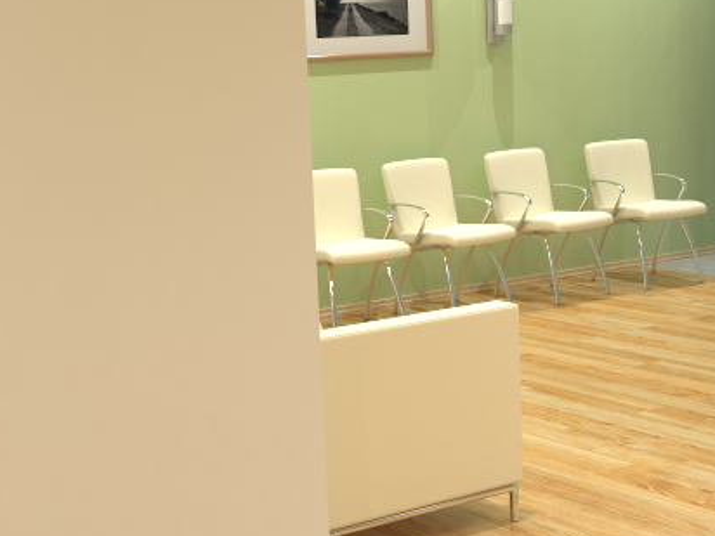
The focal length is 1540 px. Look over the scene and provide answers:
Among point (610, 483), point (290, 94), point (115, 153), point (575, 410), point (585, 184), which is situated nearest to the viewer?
point (115, 153)

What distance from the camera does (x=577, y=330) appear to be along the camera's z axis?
832 centimetres

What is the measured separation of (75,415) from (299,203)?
801 millimetres

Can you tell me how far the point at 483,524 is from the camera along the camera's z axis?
512 cm

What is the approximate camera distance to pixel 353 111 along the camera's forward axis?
9.01 m

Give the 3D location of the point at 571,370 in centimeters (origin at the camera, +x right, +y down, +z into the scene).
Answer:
(103, 49, 737)

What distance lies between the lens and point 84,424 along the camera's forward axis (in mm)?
3718

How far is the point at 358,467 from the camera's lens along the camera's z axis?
472 cm

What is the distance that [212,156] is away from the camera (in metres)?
3.84

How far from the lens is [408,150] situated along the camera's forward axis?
926 cm

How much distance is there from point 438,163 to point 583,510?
425 centimetres

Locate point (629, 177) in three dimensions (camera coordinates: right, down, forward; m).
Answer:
(1.76, -0.58, 9.96)

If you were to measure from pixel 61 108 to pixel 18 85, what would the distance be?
4.6 inches

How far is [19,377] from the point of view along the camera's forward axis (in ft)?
11.9

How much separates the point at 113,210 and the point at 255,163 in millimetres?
410

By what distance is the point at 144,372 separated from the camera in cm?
380

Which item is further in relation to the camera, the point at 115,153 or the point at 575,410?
the point at 575,410

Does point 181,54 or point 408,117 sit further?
point 408,117

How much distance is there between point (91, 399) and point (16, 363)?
22cm

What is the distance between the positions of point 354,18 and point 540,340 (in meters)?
2.24

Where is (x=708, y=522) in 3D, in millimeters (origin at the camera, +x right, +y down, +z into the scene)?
(1157, 840, 5039)

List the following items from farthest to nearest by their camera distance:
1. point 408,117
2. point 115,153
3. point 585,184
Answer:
point 585,184, point 408,117, point 115,153

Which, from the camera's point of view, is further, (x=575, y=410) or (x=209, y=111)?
(x=575, y=410)
